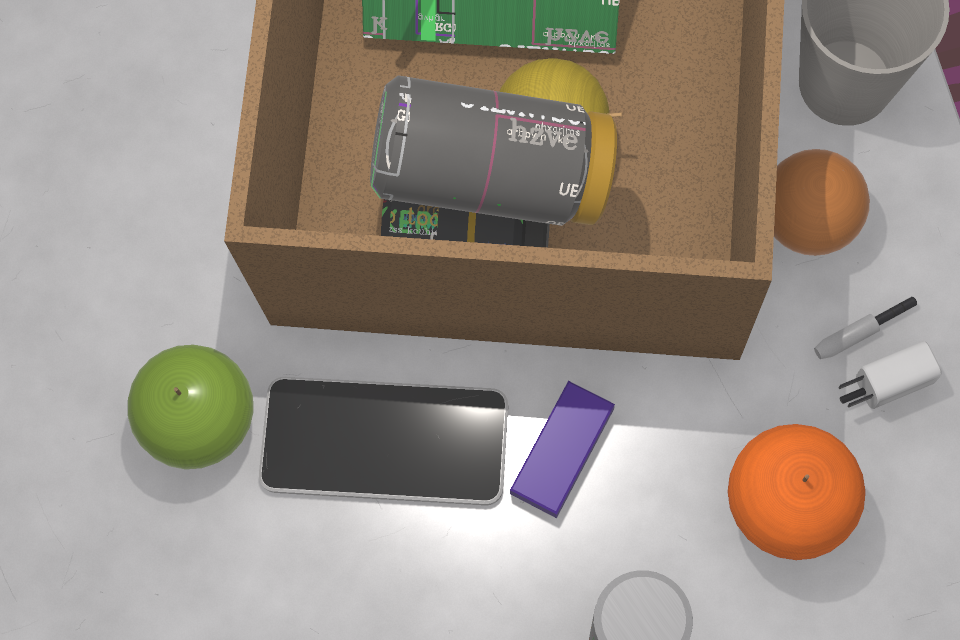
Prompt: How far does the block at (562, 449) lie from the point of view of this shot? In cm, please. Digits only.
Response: 109.9

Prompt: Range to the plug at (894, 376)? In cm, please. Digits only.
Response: 109.0

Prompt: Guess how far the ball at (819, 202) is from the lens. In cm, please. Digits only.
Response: 108.6

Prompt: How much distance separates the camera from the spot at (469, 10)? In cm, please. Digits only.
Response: 115.1

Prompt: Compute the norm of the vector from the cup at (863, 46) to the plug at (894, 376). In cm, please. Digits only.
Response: 23.3

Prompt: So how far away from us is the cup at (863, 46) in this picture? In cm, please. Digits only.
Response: 117.9

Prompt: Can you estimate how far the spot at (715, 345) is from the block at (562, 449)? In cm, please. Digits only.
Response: 11.4

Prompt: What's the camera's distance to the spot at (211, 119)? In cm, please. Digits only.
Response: 118.7

